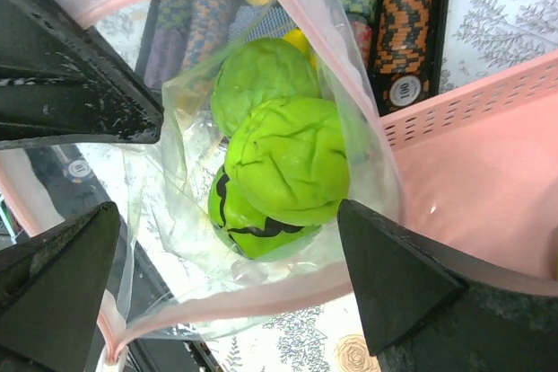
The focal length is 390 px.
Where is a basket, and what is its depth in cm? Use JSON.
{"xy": [492, 174], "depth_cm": 30.9}
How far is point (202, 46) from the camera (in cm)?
38.7
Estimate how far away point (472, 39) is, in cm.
33.5
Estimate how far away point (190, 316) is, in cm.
15.3
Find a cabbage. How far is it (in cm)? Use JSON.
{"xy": [289, 161], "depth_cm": 17.8}
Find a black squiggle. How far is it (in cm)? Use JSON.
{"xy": [249, 224], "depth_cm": 22.2}
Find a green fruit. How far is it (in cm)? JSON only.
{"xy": [263, 71], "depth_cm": 23.6}
